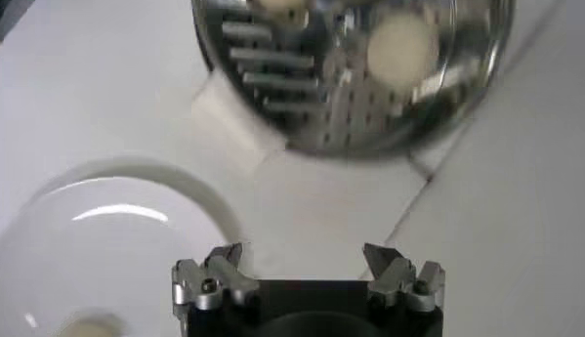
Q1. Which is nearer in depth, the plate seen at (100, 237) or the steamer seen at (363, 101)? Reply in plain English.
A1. Of the plate seen at (100, 237) and the steamer seen at (363, 101), the lower depth value goes to the steamer.

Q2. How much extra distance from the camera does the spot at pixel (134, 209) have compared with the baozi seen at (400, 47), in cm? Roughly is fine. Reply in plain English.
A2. Along the optical axis, the spot at pixel (134, 209) lies beyond the baozi seen at (400, 47) by 12 cm.

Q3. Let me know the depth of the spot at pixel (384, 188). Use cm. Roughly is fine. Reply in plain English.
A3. The range from the camera to the spot at pixel (384, 188) is 53 cm.

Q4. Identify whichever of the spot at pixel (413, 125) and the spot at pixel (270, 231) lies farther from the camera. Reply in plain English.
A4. In terms of distance to the camera, between the spot at pixel (413, 125) and the spot at pixel (270, 231) the larger belongs to the spot at pixel (270, 231).

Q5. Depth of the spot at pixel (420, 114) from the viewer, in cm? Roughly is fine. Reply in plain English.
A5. As far as I can tell, the spot at pixel (420, 114) is 36 cm from the camera.

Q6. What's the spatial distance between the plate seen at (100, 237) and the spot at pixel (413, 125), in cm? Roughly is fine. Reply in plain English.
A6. Taking depth into account, the plate seen at (100, 237) and the spot at pixel (413, 125) are 43 cm apart.

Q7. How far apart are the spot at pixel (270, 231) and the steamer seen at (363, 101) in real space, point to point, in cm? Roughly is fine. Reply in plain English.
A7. The spot at pixel (270, 231) and the steamer seen at (363, 101) sit about 25 cm from each other.

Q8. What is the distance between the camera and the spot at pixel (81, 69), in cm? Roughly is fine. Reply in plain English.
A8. The estimated depth of the spot at pixel (81, 69) from the camera is 41 cm.

